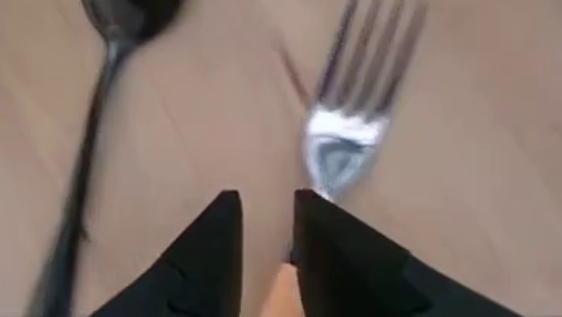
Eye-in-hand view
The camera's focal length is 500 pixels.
Operator: Where along the depth axis is the spot at [284, 22], counting from the camera? Give it in metres. Roughly is fine. Number only.
Robot: 0.17
Operator: What depth does the camera see the spot at [260, 305] at? Give it in metres. Roughly is fine. Number only.
Robot: 0.16
Operator: Tell me the distance between the camera and the spot at [436, 280]. Give it in metres. Roughly is fine. Number only.
Robot: 0.07
Operator: Pick the nearer of the spot at [179, 274] and the spot at [203, 130].
Robot: spot at [179, 274]
Operator: Please determine how far apart the spot at [437, 262] and the spot at [179, 274] are. Give it in metres. Roughly is fine. Number only.
Robot: 0.12
Operator: Tell me how far into the scene the spot at [267, 50] sits, measured from the camera. Give it in metres. Roughly is fine. Number only.
Robot: 0.17
